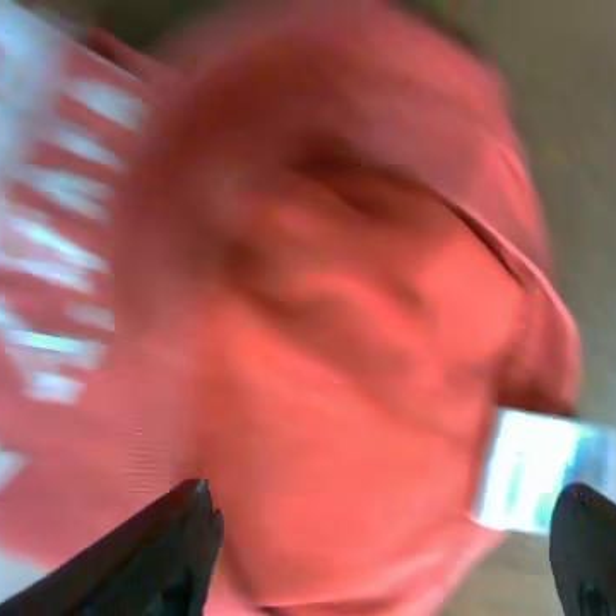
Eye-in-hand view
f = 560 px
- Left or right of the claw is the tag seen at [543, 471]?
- right
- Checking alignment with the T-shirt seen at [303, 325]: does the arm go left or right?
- left
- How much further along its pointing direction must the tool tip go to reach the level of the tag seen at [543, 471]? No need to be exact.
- 82 millimeters
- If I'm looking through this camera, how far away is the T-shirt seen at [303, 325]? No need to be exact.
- 181 millimeters
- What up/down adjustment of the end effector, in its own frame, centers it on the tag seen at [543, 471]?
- down by 63 millimeters
